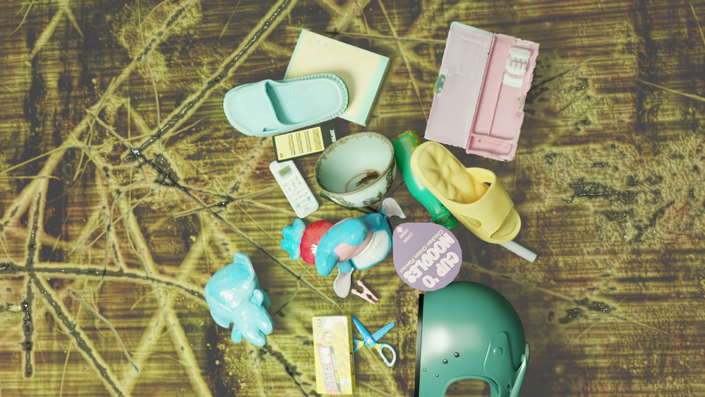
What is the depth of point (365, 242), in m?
0.898
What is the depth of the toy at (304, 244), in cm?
102.2
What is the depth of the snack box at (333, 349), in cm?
100.9
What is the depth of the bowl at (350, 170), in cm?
97.4
